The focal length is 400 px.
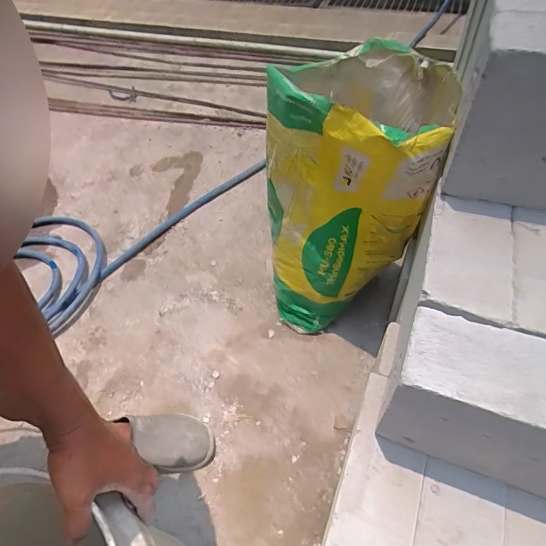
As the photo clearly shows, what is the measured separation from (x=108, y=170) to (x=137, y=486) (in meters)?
1.18

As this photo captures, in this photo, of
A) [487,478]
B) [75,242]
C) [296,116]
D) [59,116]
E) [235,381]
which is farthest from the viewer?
[59,116]

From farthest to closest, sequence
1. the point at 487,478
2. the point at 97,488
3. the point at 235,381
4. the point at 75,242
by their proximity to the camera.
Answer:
the point at 75,242 → the point at 235,381 → the point at 487,478 → the point at 97,488

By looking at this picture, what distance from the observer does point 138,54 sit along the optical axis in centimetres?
189.0

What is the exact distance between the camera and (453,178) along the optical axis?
0.56 metres

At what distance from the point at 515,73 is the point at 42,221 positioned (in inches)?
48.82

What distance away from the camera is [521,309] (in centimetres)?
45.5

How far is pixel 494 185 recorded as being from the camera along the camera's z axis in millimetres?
551

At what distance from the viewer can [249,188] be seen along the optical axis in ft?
4.03

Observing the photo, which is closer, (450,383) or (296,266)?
(450,383)

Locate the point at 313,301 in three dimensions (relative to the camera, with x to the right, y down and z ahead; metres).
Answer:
(0.085, 0.059, 0.843)

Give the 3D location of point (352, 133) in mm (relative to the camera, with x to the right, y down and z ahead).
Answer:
(113, -200, 573)

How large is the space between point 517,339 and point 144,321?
2.549 feet

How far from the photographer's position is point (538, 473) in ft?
1.53

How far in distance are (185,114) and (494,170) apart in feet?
4.15

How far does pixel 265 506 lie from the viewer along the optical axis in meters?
0.71

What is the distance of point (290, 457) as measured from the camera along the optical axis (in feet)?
2.44

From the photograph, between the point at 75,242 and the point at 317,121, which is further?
the point at 75,242

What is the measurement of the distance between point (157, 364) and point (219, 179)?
63.8 centimetres

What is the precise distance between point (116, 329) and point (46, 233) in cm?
42.9

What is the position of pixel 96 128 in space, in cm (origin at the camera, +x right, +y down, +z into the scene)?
(-67.1, -54.8, 152.2)

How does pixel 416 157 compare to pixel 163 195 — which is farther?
pixel 163 195

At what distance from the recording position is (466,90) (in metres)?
0.57
